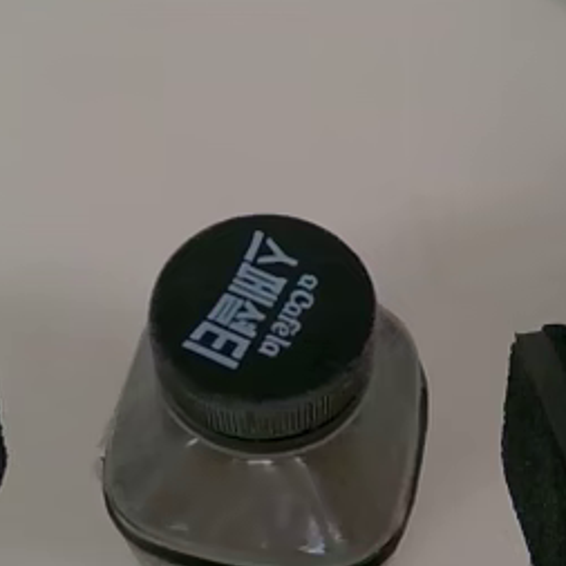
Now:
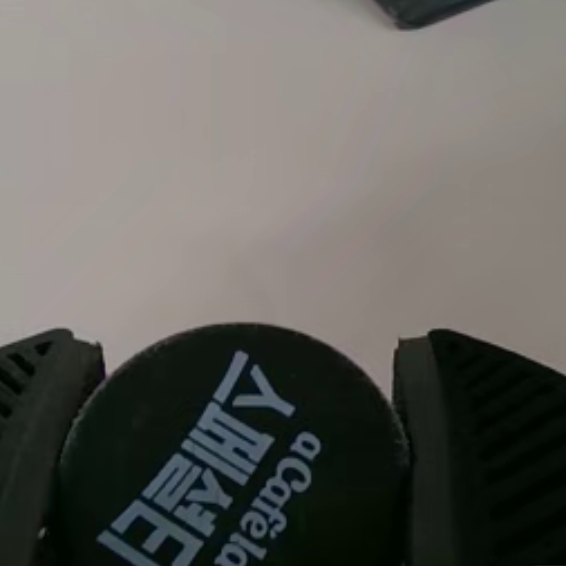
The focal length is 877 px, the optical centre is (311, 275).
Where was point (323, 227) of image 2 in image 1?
[510, 211]
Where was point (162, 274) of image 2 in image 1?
[353, 217]
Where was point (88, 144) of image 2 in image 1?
[313, 88]
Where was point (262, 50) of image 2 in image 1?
[491, 38]
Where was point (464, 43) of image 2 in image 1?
out of view
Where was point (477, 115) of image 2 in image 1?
out of view
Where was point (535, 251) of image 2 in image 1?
out of view
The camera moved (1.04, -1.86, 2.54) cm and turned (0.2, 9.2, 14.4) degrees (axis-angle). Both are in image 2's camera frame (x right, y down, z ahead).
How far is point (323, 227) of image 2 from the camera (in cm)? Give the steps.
Same point in image 1: (510, 211)
Lens distortion: small
Without the rotation = (510, 211) rotated by (-0.2, -9.2, -14.4) degrees = (346, 186)
Shift in y = 186 - 227 = -41 px
Pixels from centre = 186 - 275 = -89 px
Depth = (focal length · move down - pixels from centre · move ahead) / shift = (877 · (-1.86) - (-89) · 2.54) / (-41) = (-1631.22 - (-226.06)) / (-41) = -1405.16 / (-41) = 34.3 cm
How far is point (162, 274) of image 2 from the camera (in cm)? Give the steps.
Same point in image 1: (353, 217)
Lens distortion: small
Without the rotation = (353, 217) rotated by (-0.2, -9.2, -14.4) degrees = (198, 229)
Shift in y = 229 - 274 = -45 px
Pixels from centre = 229 - 275 = -46 px
Depth = (focal length · move down - pixels from centre · move ahead) / shift = (877 · (-1.86) - (-46) · 2.54) / (-45) = (-1631.22 - (-116.84)) / (-45) = -1514.38 / (-45) = 33.7 cm
